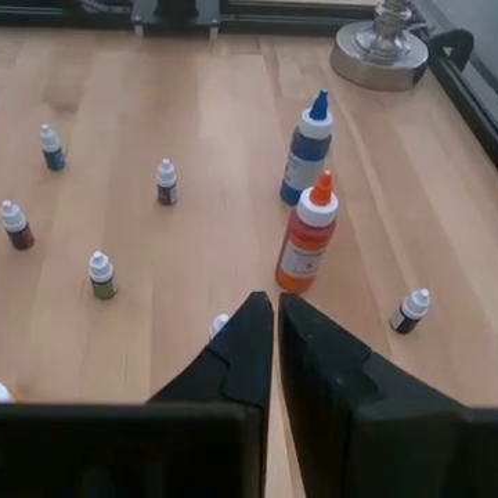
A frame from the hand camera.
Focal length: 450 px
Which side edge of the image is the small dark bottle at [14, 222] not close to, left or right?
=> right
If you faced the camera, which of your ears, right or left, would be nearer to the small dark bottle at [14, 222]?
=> right
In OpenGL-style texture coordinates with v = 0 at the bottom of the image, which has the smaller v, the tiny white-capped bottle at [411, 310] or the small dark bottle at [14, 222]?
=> the tiny white-capped bottle
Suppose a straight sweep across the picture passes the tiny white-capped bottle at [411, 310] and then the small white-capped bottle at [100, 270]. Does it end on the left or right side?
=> left
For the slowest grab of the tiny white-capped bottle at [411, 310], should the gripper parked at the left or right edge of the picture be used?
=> left
